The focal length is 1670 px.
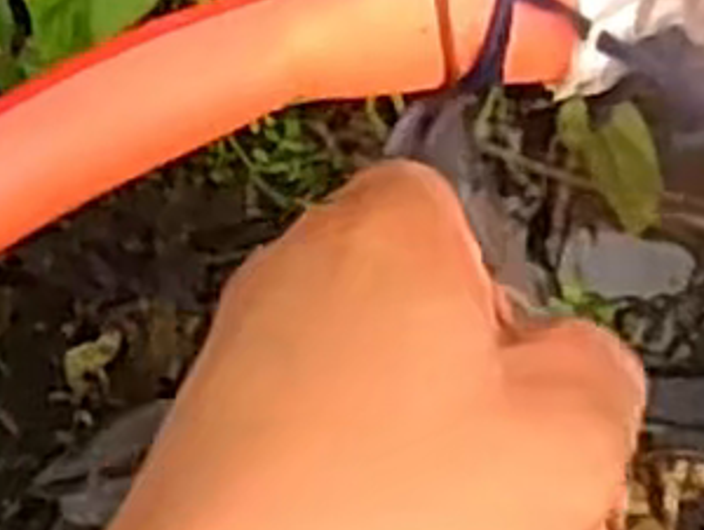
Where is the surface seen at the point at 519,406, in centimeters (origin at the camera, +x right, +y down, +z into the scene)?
(2.6, 2.2, 26.5)

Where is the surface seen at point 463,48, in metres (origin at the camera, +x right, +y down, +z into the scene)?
(0.024, -0.047, 0.365)

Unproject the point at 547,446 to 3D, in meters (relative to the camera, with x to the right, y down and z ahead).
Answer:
(0.030, 0.028, 0.263)

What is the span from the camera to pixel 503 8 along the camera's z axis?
0.362 metres

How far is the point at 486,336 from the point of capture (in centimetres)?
27.0

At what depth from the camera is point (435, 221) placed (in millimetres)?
286

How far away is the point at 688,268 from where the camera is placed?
0.702 m

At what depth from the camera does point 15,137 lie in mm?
391

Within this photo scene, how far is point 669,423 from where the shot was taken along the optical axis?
0.676 m

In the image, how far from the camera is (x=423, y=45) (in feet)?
1.205

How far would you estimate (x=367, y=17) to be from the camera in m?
0.368

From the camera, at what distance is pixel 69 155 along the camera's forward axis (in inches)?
15.35
